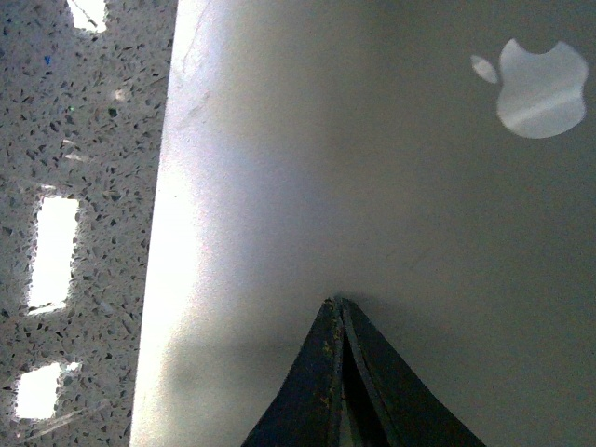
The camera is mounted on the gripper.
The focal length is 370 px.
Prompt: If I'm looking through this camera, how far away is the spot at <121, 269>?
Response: About 11.1 centimeters.

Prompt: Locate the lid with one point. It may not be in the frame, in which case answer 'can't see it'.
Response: <373, 187>

